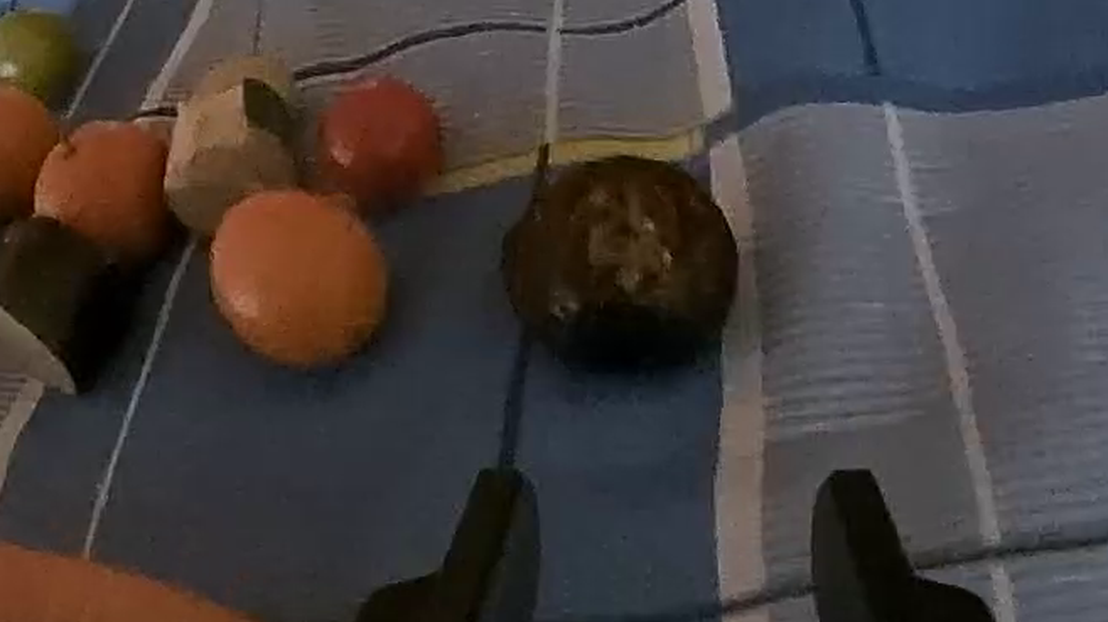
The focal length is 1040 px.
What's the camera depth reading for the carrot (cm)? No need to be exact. 15cm
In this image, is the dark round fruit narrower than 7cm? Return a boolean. true
